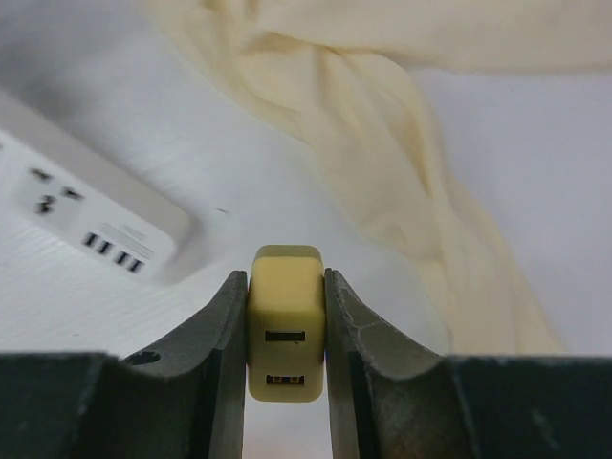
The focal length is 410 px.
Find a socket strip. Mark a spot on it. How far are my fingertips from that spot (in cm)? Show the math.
Where the fingertips would meet: at (286, 277), depth ≈ 15.0 cm
Socket strip: at (8, 153), depth ≈ 22.8 cm
Forward = object depth - fingertip depth = 22.8 - 15.0 = 7.8 cm
Right of the fingertips ≈ -15.6 cm
Down from the fingertips ≈ -6.0 cm
Distance = √(forward² + right² + down²) = √(7.8² + (-15.6)² + (-6.0)²) = 18.4 cm
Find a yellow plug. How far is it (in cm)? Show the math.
Location: (286, 287)
Edge pixels: (286, 246), (286, 401)
Size in pixels = 401 - 246 = 155 px
Actual size ≈ 4.9 cm
Depth = focal length × actual size / size in pixels = 410 × 4.9 / 155 = 13.0 cm
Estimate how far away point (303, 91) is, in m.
0.271
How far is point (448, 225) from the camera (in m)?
0.270
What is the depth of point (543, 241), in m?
0.312
